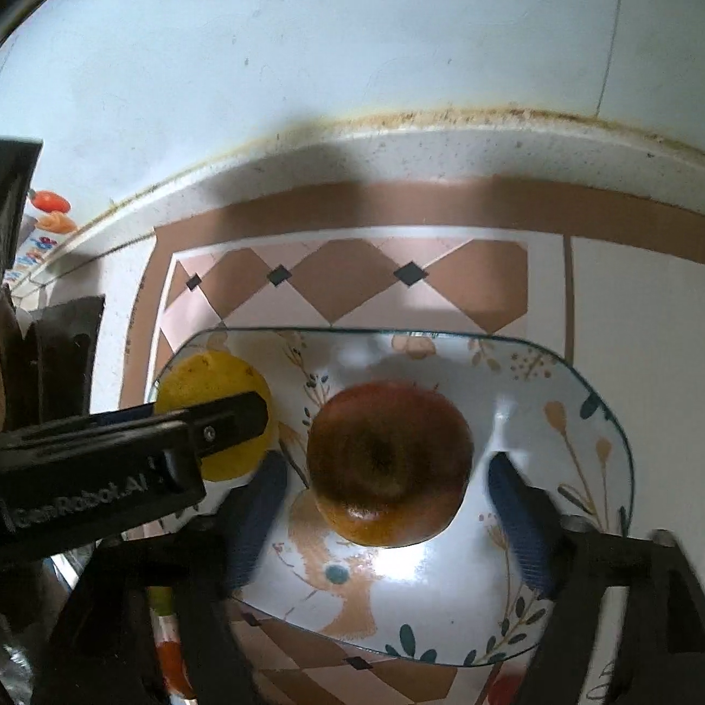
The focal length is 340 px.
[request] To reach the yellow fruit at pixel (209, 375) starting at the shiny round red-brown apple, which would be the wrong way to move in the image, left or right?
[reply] right
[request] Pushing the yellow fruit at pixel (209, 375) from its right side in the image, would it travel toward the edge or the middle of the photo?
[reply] the edge
